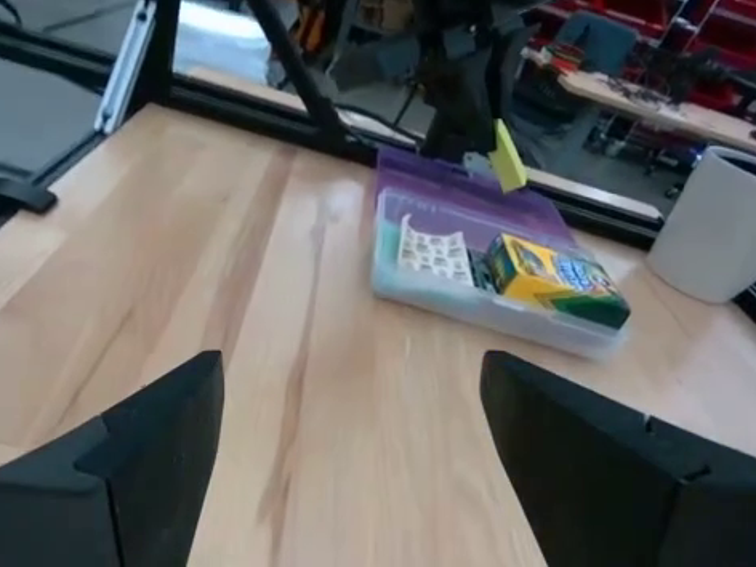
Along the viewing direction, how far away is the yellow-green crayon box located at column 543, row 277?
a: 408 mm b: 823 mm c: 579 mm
a
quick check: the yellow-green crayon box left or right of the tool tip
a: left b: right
b
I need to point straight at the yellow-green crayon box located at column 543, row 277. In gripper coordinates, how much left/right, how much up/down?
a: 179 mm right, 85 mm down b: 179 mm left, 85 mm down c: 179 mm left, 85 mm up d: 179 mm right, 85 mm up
a
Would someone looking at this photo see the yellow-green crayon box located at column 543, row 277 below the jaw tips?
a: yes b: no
b
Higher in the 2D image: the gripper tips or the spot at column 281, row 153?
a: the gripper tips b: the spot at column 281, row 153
b
